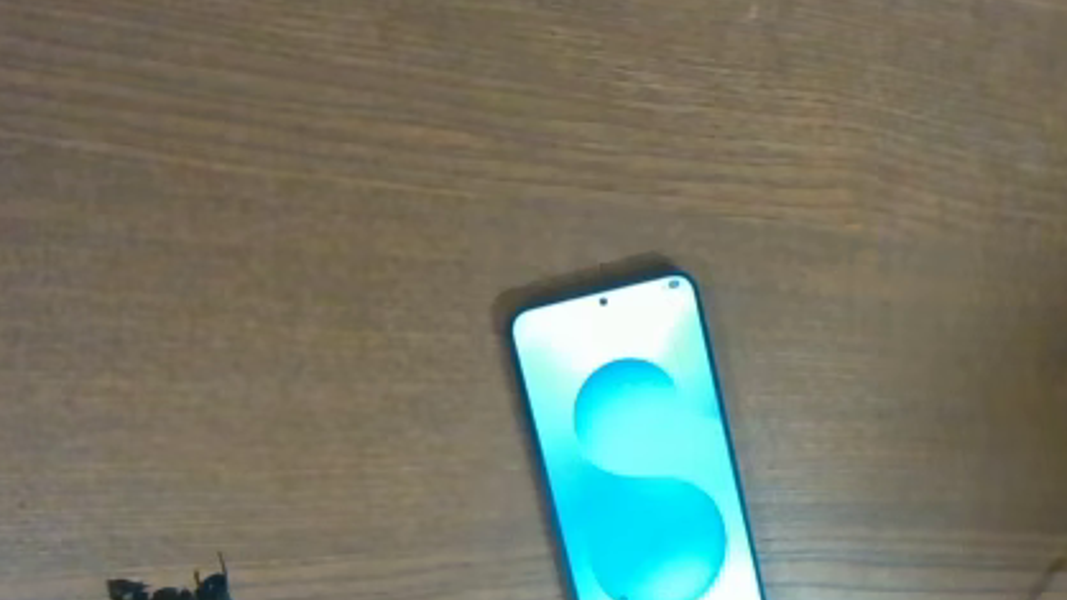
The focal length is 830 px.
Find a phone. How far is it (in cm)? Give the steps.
Position in the image: (613, 353)
Edge pixels: (551, 506), (732, 464)
Size in the image = sqrt((732 - 551)^2 + (506 - 464)^2) = 186 px
Physical size ≈ 7.3 cm
Distance = focal length * physical size / size in the image = 830 * 7.3 / 186 = 32.6 cm
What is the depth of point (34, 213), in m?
0.274
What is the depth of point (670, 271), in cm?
32.0
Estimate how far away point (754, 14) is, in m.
0.336
